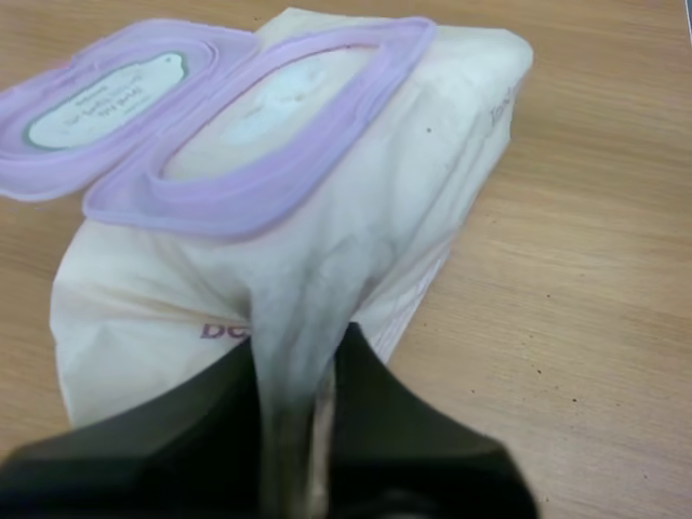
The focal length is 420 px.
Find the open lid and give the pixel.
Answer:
(103, 91)

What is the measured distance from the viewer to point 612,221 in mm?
209

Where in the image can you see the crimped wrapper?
(290, 378)

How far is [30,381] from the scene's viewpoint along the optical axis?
0.163m

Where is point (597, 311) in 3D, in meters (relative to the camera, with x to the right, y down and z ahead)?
(0.109, 0.024, 0.187)

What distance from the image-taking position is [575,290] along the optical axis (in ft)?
0.628

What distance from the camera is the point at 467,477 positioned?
4.6cm

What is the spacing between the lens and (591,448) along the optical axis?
0.162 meters

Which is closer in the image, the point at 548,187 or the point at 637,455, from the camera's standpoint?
the point at 637,455

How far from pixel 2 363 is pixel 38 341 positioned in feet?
0.046

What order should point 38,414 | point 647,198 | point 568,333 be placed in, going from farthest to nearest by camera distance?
point 647,198
point 568,333
point 38,414

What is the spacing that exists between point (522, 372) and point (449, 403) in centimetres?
3.5

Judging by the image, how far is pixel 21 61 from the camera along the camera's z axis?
238 mm

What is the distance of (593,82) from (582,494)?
0.736 ft

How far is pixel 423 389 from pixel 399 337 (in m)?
0.023

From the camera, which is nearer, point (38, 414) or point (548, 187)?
point (38, 414)

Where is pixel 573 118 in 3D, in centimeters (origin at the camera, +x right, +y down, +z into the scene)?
(12.5, -8.0, 23.8)

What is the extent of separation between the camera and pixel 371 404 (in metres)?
0.074

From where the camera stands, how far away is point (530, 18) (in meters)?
0.274
